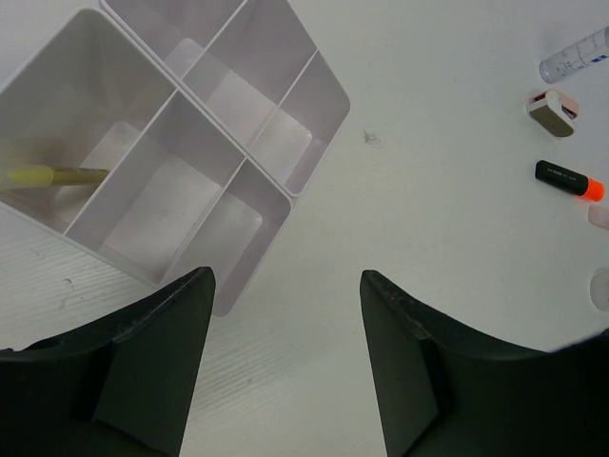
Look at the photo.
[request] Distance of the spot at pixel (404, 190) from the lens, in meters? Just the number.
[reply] 0.38
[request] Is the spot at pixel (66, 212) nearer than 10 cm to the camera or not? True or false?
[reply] False.
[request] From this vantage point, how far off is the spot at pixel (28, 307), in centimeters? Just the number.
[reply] 26
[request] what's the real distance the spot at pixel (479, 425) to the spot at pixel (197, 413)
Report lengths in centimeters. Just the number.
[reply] 28
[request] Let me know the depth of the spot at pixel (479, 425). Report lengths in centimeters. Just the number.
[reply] 6
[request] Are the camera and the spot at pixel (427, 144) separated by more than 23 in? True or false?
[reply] False.
